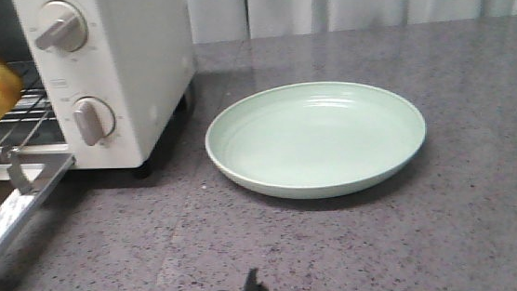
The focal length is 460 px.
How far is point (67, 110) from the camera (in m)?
0.379
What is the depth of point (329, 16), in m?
0.697
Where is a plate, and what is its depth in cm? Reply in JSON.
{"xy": [325, 139], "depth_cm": 44.8}
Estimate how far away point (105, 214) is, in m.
0.402
